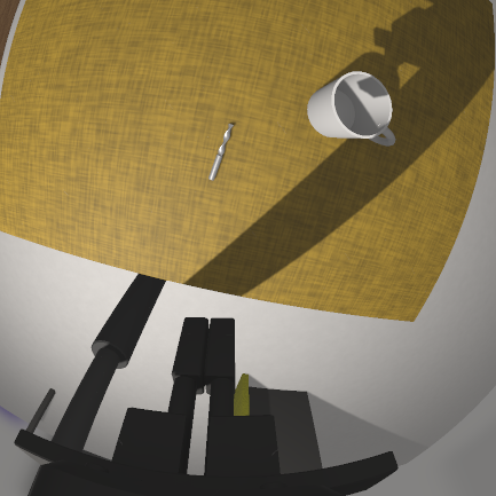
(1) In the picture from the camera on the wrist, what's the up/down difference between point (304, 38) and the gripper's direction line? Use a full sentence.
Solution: Seen from the wrist camera, point (304, 38) sits off the gripper axis vertically, at 22 cm up.
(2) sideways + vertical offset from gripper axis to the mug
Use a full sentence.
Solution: To aim the arm at the mug, jog it 18 cm to the right and 13 cm up.
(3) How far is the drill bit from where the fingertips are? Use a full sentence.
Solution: Measured from the fingertips, the drill bit is 28 cm away.
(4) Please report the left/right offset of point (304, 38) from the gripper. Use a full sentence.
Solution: The off-center distance of point (304, 38) from the gripper centerline is 11 cm to the right.
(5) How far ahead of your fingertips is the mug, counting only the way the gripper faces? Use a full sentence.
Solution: Along where the gripper points, the separation between its tips and the mug is 27 cm.
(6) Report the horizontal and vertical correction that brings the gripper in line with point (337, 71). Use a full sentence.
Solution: The gripper is lined up with point (337, 71) once it moves 16 cm to the right and 18 cm up.
